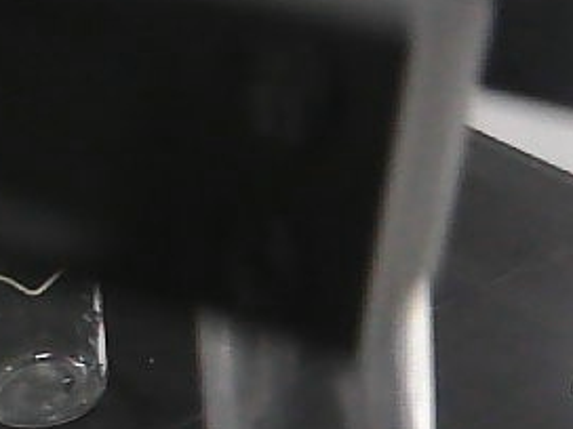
- Estimate depth: point (28, 348).
[A] 52.8 cm [B] 15.5 cm [C] 28.6 cm
- [A] 52.8 cm
- Next, the distance between point (28, 348) and point (140, 371).
[A] 9.9 cm [B] 15.3 cm
- [A] 9.9 cm
- Which is further off, point (182, 242) or point (140, 371)?
[A] point (140, 371) [B] point (182, 242)
- [A] point (140, 371)
- I'd like to know the distance between point (306, 337) and point (15, 364).
[A] 49.2 cm [B] 88.6 cm
- [A] 49.2 cm
- Identify whichever of point (119, 184) and point (15, 364) lies farther from the camera.
[A] point (15, 364) [B] point (119, 184)
- [A] point (15, 364)
- If I'm looking through this camera, how far away is point (306, 337)?
[A] 4.3 cm [B] 2.0 cm [C] 2.9 cm [D] 6.2 cm
- [D] 6.2 cm
- Give the 3D distance separating point (182, 242) and point (281, 318).
- 0.8 cm
- From where this photo was taken, how far away is point (281, 318)?
[A] 6.2 cm [B] 1.3 cm [C] 3.7 cm [D] 2.2 cm
- [A] 6.2 cm
